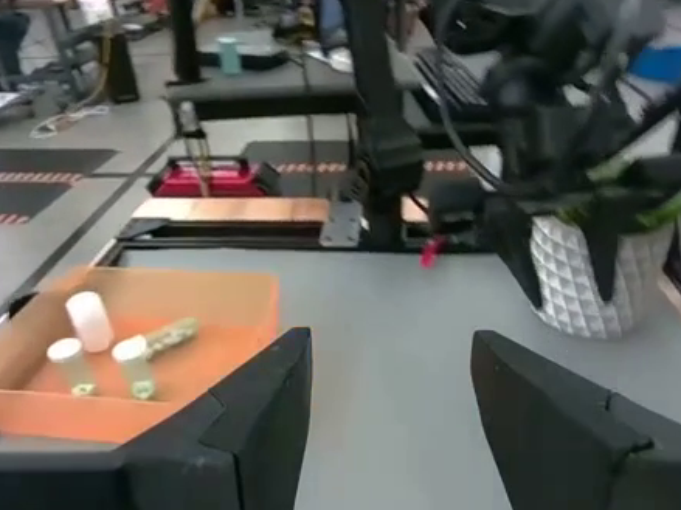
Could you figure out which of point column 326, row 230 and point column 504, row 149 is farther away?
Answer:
point column 326, row 230
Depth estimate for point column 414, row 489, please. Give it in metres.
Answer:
0.396
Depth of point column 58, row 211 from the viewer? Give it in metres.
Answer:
2.622
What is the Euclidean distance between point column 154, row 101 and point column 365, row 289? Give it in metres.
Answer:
4.021
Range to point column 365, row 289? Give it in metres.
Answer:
0.614
